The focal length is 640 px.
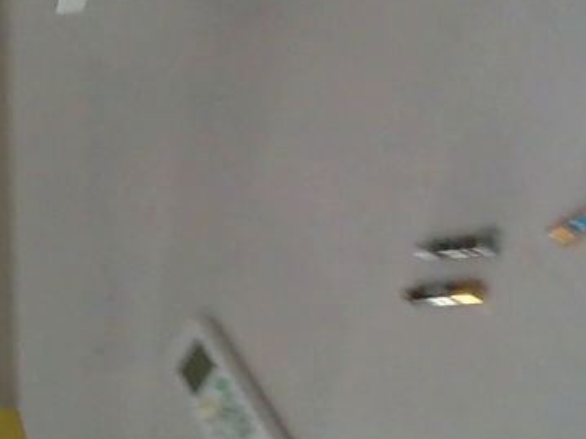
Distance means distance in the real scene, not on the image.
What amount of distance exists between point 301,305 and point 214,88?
172 millimetres

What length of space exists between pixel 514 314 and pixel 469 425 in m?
0.066

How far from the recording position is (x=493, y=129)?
1.033 feet

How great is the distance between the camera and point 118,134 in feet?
1.845

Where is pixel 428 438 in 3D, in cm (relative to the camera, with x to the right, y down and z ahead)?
(7.4, 11.9, 34.6)

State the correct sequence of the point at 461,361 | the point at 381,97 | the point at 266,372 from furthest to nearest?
the point at 266,372 → the point at 381,97 → the point at 461,361

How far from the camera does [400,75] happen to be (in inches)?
13.97

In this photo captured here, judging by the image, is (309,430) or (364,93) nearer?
(364,93)

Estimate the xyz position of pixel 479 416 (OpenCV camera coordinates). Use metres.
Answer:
(0.096, 0.101, 0.324)

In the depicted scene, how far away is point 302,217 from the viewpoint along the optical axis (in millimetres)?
409

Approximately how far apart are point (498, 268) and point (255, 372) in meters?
0.198

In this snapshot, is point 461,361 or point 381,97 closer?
point 461,361

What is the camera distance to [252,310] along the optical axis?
1.458ft

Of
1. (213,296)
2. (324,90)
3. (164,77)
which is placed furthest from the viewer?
(164,77)

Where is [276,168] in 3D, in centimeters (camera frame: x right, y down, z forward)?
(-1.0, -3.3, 42.5)

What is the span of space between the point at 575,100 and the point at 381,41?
120mm

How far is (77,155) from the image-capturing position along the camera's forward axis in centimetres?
61.4

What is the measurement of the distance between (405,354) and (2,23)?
66.9 cm

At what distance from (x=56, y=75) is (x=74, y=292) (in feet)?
0.698

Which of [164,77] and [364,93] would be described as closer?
[364,93]

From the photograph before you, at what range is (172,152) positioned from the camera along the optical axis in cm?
50.6

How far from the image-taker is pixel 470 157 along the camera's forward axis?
325mm

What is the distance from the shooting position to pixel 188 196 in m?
0.494
